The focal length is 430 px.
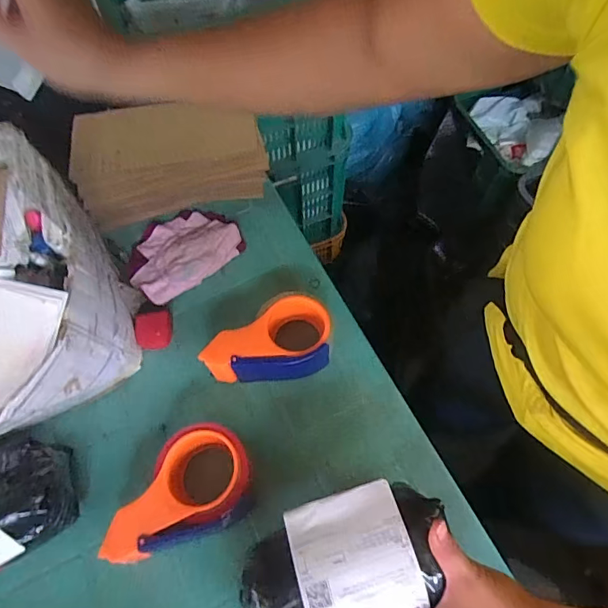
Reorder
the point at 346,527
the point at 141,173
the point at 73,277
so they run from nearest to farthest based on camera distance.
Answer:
1. the point at 346,527
2. the point at 73,277
3. the point at 141,173

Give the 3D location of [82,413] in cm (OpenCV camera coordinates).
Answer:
(-27.0, 13.3, 52.8)

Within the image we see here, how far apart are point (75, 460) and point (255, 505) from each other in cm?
21.9

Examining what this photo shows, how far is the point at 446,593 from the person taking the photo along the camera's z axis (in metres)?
0.352

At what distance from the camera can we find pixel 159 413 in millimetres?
545

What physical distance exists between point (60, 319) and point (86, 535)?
242mm

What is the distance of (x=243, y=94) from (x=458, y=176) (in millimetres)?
1103

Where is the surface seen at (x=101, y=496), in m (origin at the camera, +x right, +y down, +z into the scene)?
(-0.231, 0.219, 0.494)

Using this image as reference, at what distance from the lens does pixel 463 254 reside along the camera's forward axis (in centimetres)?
138.1

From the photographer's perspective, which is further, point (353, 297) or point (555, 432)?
point (353, 297)

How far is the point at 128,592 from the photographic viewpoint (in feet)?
1.479

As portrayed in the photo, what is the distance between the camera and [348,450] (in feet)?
1.639

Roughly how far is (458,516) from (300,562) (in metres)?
0.190

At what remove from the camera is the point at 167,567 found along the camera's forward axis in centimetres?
45.8

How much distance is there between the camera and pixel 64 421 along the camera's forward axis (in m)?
0.518

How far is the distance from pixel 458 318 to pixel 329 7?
46.32 inches

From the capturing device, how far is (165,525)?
1.390 feet

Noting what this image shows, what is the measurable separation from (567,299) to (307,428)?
1.149 feet

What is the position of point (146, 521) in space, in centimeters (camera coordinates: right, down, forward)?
(-15.4, 21.3, 42.3)

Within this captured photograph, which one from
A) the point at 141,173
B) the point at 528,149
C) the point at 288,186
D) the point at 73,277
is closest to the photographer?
the point at 73,277

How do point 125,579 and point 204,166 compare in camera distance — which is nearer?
point 125,579

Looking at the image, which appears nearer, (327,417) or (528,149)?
(327,417)

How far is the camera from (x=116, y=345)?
510mm
